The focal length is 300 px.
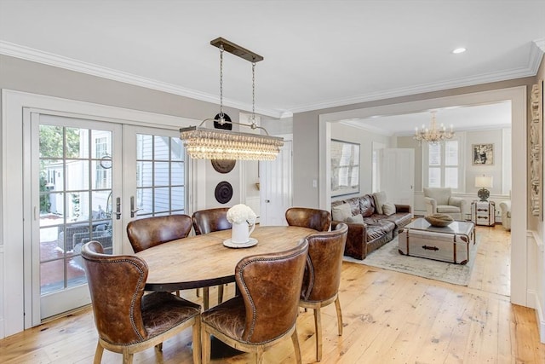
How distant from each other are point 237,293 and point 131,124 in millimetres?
2164

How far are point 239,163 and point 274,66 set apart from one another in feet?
6.21

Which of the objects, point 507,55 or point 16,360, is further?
point 507,55

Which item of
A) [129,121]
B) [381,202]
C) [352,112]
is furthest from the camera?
[381,202]

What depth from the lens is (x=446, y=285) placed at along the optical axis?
3.55m

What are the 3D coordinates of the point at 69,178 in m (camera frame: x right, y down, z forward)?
(-1.95, -0.03, 2.89)

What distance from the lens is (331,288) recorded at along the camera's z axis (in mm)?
2250

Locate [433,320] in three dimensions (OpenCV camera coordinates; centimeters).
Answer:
(148, 126, 275)

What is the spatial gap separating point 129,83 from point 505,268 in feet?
17.3

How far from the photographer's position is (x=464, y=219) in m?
7.33

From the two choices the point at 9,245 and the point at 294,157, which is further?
the point at 294,157

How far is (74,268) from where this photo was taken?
2.96 meters

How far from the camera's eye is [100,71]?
2975mm

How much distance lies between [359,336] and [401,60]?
2.46 meters

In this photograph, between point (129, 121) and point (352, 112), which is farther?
point (352, 112)

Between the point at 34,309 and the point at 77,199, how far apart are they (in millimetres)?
1017

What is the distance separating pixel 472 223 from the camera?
518 cm

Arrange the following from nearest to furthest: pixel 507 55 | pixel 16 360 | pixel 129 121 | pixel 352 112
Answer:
pixel 16 360 < pixel 507 55 < pixel 129 121 < pixel 352 112

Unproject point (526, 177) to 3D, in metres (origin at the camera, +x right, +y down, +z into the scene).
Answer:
(2.51, -0.04, 2.97)

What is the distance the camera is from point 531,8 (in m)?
1.88

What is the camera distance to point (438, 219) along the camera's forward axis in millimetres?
4715

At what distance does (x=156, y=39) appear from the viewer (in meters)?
2.34

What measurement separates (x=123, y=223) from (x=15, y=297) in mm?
1067
